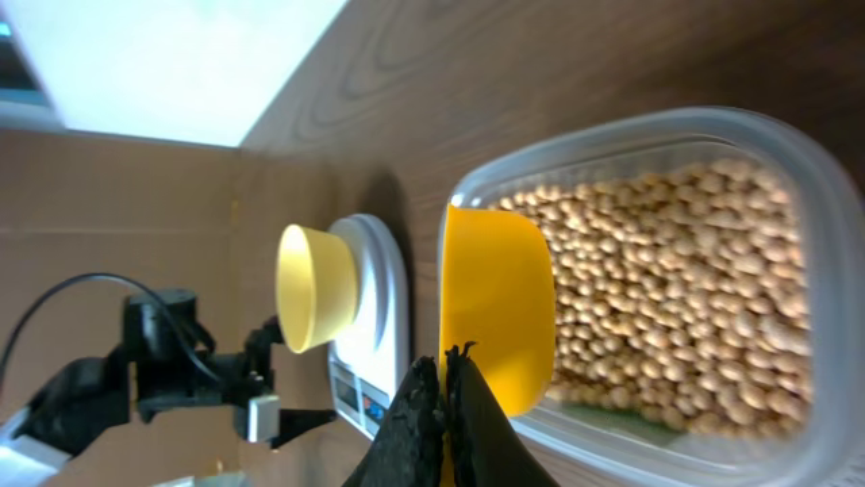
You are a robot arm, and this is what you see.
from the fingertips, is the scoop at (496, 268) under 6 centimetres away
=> yes
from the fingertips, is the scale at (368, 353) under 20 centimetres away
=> no
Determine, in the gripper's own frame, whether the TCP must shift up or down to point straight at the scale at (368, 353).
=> down
